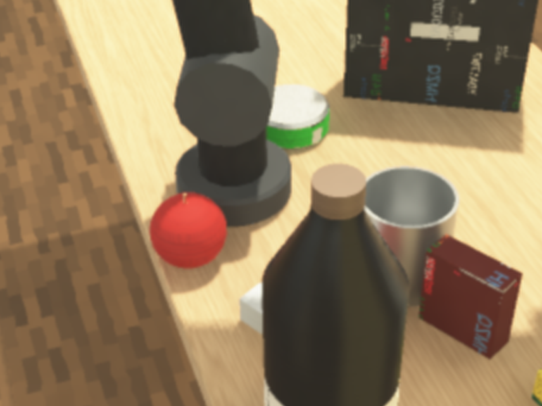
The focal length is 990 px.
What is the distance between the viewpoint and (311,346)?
573 mm

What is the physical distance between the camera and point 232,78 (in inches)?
35.17

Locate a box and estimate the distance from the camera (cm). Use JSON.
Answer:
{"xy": [468, 296], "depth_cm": 83.6}

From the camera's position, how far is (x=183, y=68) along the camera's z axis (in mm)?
918

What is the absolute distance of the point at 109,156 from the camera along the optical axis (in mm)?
2158

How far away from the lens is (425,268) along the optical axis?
2.808 feet

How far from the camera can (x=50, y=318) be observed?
69.95 inches

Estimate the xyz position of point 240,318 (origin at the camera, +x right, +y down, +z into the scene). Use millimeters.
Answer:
(-27, 105, 896)

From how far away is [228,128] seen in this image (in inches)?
36.55

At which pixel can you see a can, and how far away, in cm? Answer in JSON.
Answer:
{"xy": [297, 116], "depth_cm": 108.3}

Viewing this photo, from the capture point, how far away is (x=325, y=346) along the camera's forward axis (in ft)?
1.870
